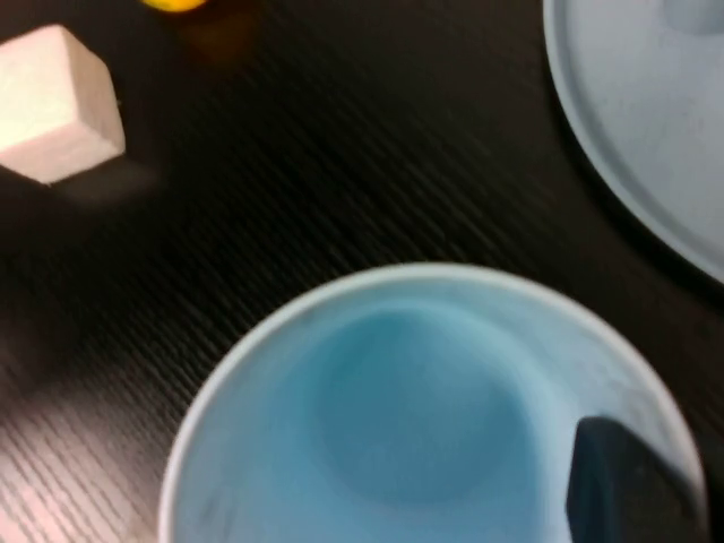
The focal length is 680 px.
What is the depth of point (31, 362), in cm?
24.0
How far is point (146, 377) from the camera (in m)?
0.231
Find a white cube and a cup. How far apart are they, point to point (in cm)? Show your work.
White cube: pixel (57, 108), depth ≈ 23.3 cm
Cup: pixel (396, 420), depth ≈ 19.0 cm
Gap across the image ≈ 14.8 cm
Depth gap = 23.3 − 19.0 = 4.3 cm
Distance = √(gap across the image² + depth gap²) = √(14.8² + 4.3²) = 15.4 cm
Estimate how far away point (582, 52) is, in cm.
21.1
